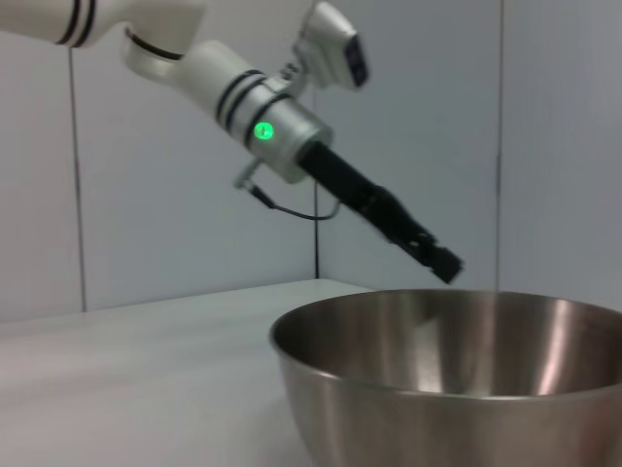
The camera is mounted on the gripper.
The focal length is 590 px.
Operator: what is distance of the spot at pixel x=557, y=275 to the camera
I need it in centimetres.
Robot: 65.9 cm
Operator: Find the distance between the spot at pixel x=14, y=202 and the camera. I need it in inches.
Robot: 30.3 in
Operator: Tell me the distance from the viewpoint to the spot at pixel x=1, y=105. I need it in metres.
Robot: 0.751 m
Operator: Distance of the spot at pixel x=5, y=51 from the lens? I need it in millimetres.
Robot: 747 mm
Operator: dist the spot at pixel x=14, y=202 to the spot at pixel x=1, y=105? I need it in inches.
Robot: 4.9 in
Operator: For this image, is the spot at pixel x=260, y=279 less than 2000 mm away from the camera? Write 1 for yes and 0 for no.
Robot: 1
